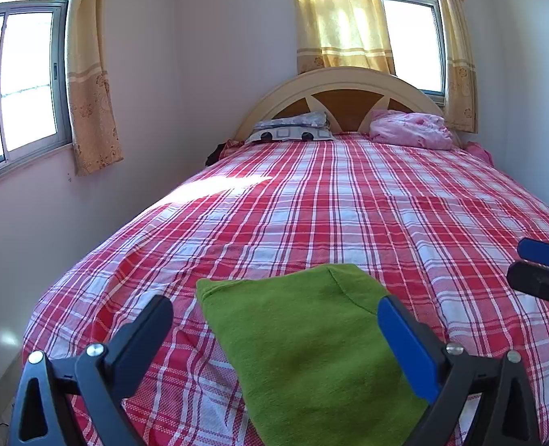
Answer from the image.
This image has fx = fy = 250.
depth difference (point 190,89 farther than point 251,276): 152 cm
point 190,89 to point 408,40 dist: 197 cm
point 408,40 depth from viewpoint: 142 cm
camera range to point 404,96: 154 cm
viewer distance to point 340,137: 166 cm
